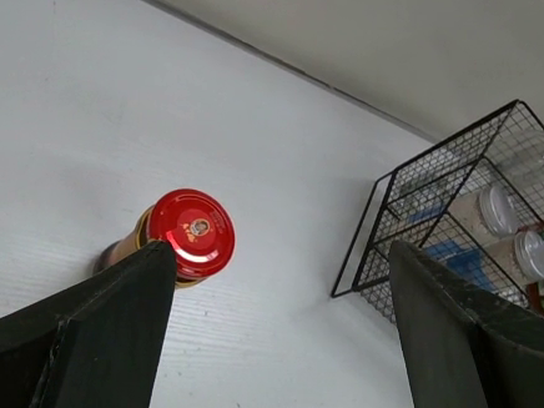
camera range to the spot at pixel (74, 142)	46.4cm
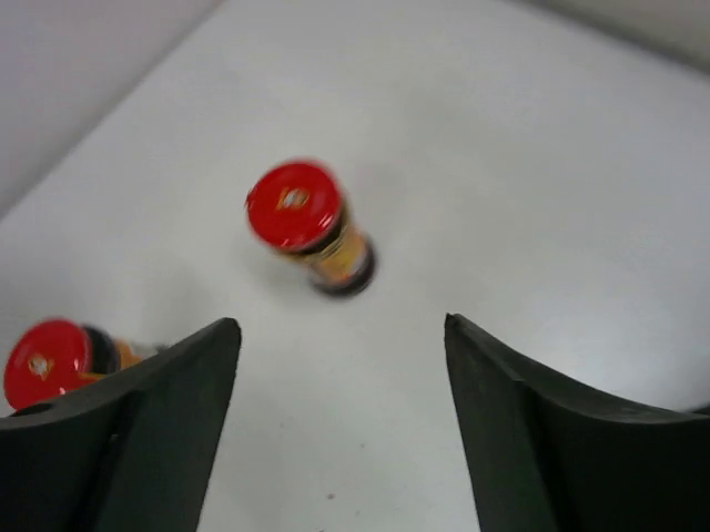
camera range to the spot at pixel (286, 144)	47.4cm
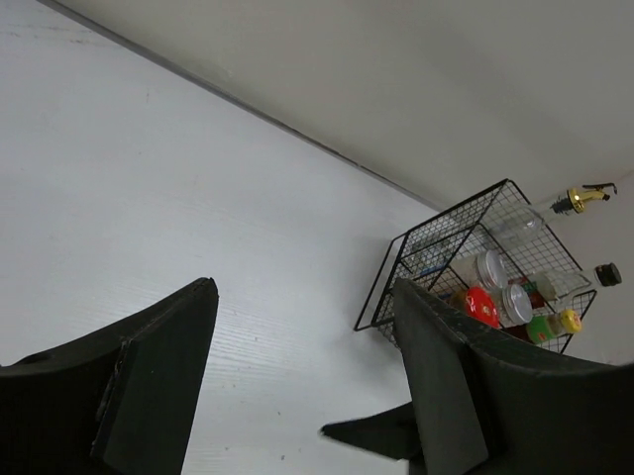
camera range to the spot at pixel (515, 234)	54.9cm
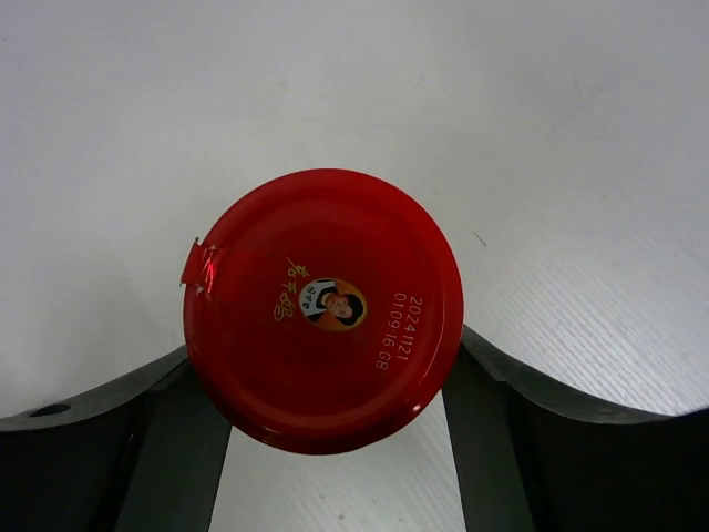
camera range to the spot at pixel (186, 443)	9.3cm
